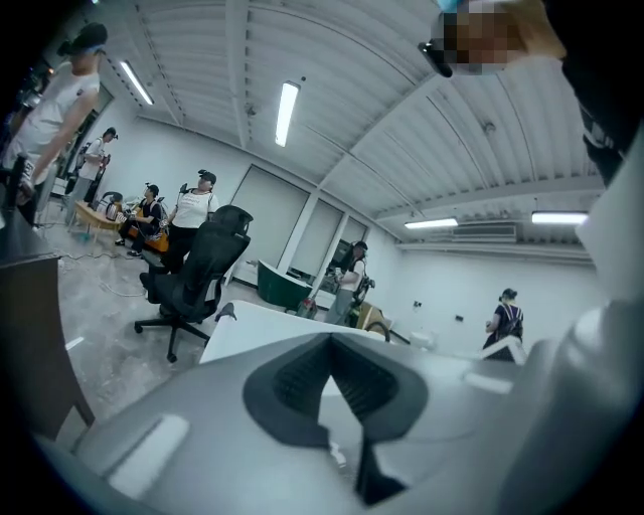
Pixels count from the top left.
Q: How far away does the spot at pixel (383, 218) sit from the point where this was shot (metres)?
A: 3.47 meters.
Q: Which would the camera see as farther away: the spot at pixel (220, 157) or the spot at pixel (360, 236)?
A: The spot at pixel (360, 236).
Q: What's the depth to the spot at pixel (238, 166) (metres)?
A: 2.74 meters.
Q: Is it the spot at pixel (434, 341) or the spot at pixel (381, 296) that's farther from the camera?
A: The spot at pixel (381, 296).
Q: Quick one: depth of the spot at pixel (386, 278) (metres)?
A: 4.33 meters.
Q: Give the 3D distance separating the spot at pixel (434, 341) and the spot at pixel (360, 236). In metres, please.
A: 3.07 meters.
